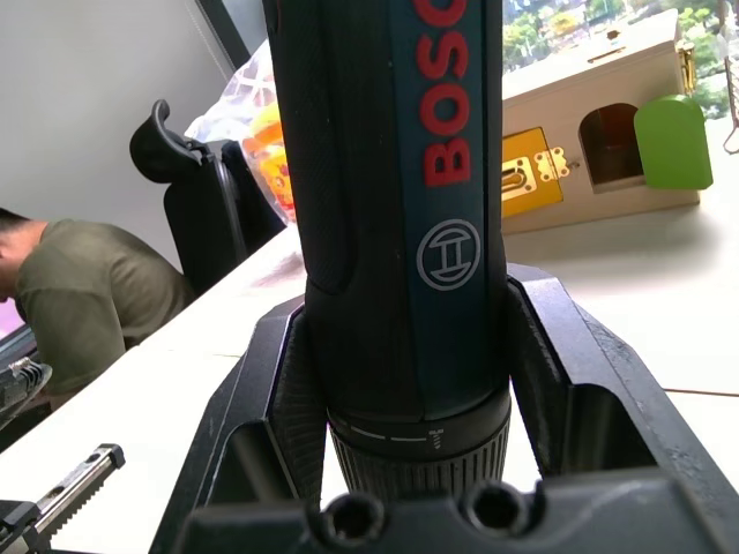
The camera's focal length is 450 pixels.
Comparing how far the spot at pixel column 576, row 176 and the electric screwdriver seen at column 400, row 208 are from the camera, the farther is the spot at pixel column 576, row 176.
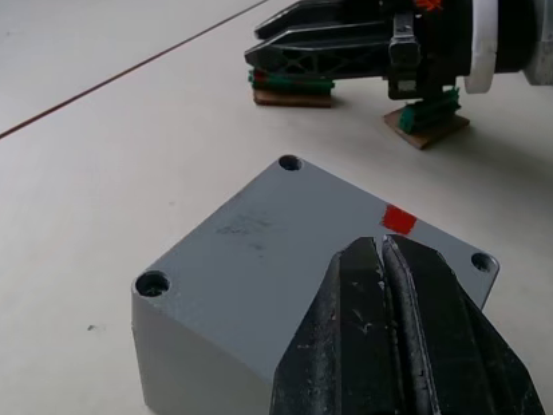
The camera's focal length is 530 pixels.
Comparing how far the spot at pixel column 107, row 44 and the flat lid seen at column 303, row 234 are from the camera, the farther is the spot at pixel column 107, row 44.
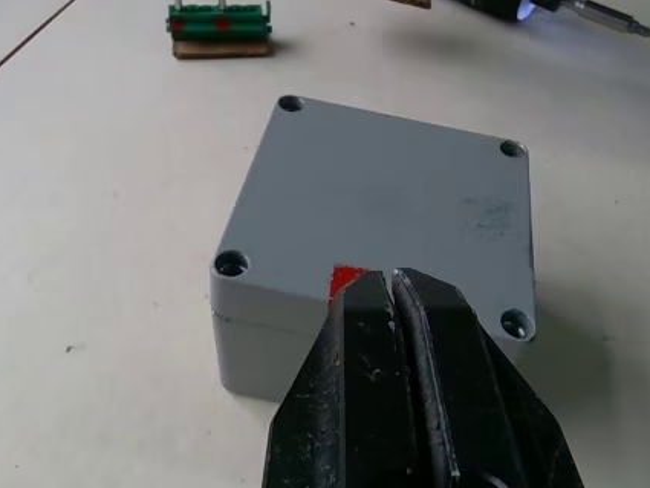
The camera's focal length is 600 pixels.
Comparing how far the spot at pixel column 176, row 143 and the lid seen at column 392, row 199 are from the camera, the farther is the spot at pixel column 176, row 143.
